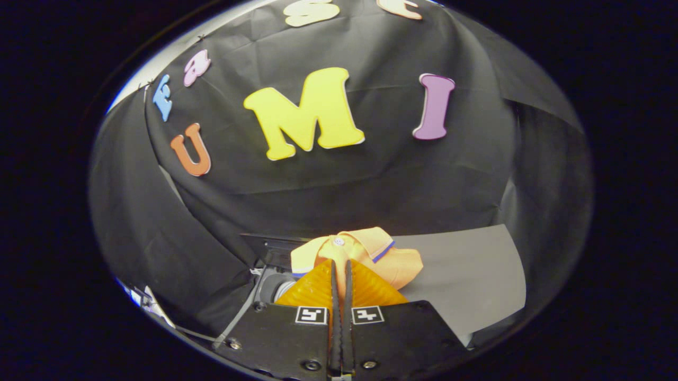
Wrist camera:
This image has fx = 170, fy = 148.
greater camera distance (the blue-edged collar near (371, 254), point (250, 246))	Point (250, 246).
